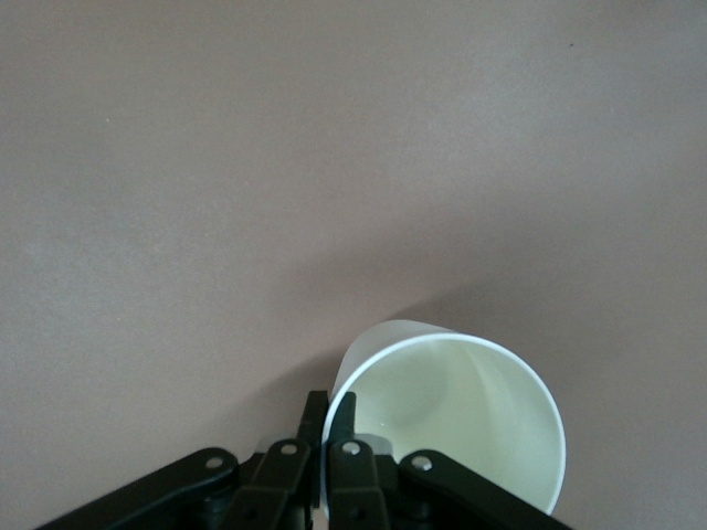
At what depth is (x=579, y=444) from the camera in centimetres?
27.1

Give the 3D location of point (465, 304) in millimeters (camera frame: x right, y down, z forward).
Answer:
(66, 21, 261)

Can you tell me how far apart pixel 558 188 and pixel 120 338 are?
10.84 inches

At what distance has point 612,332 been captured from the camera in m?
0.275

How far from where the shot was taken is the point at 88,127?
23.3cm

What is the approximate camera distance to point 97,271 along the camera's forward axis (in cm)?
23.3

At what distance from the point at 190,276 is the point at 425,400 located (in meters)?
0.144

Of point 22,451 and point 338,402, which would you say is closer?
point 338,402

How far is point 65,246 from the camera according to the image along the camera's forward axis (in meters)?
0.231

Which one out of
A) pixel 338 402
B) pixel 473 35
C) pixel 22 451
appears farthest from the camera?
pixel 473 35

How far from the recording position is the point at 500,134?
0.266 m

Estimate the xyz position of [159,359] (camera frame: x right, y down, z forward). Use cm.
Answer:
(-11.0, 5.0, 23.7)

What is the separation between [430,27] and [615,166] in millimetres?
149

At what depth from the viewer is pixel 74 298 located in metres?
0.231

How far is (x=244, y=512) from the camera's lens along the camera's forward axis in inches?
3.39

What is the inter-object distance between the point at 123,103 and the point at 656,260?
34.1 centimetres

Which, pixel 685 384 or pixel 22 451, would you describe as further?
pixel 685 384
